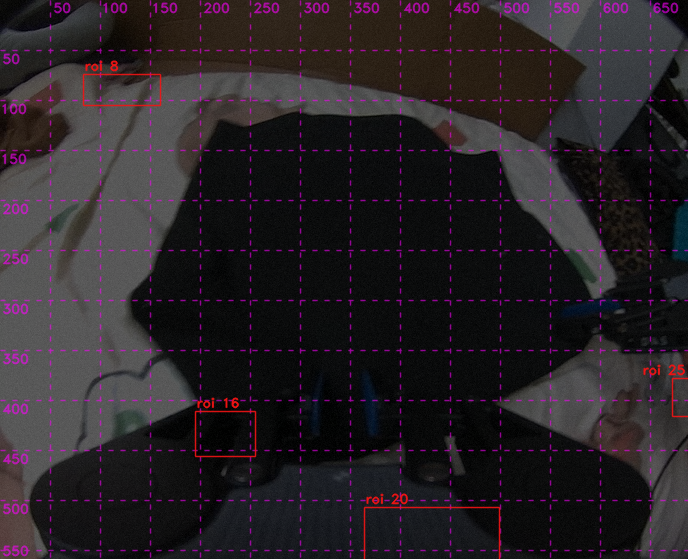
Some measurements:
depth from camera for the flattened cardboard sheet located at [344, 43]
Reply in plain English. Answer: The flattened cardboard sheet located at [344, 43] is at a depth of 37.5 cm.
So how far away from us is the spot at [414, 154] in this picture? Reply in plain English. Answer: From the viewpoint of this photo, the spot at [414, 154] is 23.9 cm away.
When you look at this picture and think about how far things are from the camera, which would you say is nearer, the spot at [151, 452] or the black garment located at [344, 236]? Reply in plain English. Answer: Of the spot at [151, 452] and the black garment located at [344, 236], nearest the camera position is the spot at [151, 452].
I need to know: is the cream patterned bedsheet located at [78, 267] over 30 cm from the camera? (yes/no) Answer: no
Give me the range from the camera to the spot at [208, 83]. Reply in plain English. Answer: The camera is separated from the spot at [208, 83] by 29.7 cm.
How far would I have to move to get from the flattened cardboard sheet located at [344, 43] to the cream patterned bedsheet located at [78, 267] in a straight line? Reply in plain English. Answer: A straight line from the flattened cardboard sheet located at [344, 43] to the cream patterned bedsheet located at [78, 267] would be 47.9 cm long.
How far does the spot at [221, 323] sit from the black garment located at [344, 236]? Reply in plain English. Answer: Between the black garment located at [344, 236] and the spot at [221, 323], the distance is 9.3 cm.
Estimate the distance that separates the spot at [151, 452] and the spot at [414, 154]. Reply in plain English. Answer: The distance separating the spot at [151, 452] and the spot at [414, 154] is roughly 26.2 cm.
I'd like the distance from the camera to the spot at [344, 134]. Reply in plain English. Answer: The distance between the lens and the spot at [344, 134] is 23.3 cm.
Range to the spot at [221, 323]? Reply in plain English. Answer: In camera coordinates, the spot at [221, 323] has a depth of 15.7 cm.
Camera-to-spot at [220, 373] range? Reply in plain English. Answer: Along the camera's viewing axis, the spot at [220, 373] is 14.9 cm out.
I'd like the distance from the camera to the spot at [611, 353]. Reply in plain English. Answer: From the lens, the spot at [611, 353] is about 23.7 cm away.
